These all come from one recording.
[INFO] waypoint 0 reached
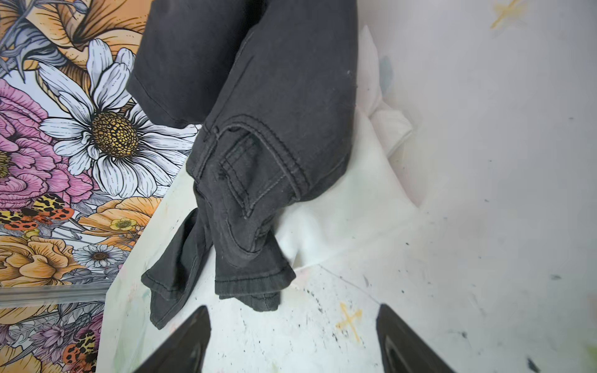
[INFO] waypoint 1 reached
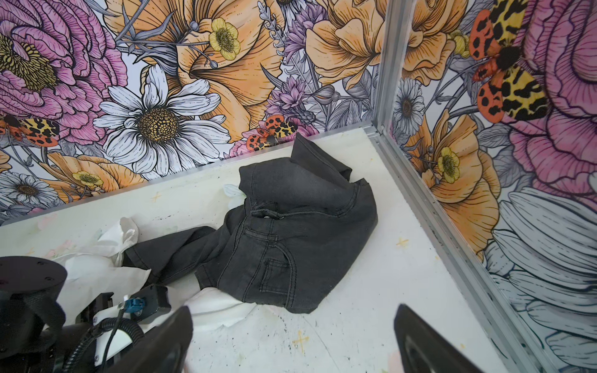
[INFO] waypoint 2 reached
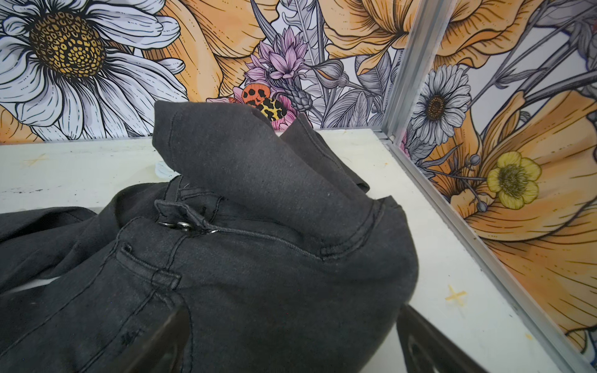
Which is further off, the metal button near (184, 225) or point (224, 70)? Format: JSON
{"answer": "point (224, 70)"}
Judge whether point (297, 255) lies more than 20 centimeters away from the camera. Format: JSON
{"answer": false}
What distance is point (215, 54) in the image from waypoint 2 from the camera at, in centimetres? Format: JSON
{"answer_cm": 35.1}
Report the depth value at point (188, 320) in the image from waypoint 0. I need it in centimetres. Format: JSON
{"answer_cm": 8.2}
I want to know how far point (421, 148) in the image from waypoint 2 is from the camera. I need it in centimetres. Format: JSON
{"answer_cm": 40.5}
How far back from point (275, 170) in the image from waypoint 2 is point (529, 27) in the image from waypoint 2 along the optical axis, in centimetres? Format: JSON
{"answer_cm": 7.9}
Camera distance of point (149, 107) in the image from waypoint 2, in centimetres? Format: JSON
{"answer_cm": 38.8}
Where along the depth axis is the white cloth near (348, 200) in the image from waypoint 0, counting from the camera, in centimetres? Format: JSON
{"answer_cm": 15.4}
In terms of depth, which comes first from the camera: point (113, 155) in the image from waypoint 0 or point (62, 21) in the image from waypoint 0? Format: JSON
{"answer": "point (62, 21) in the image from waypoint 0"}
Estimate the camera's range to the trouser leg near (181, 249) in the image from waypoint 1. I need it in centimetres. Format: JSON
{"answer_cm": 41.5}
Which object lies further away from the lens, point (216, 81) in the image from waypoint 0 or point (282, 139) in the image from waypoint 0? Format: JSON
{"answer": "point (216, 81) in the image from waypoint 0"}
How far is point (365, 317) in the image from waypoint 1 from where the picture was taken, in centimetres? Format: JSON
{"answer_cm": 31.6}
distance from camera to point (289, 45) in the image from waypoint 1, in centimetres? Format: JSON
{"answer_cm": 43.7}
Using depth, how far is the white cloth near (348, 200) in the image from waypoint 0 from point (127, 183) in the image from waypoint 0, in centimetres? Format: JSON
{"answer_cm": 58.5}
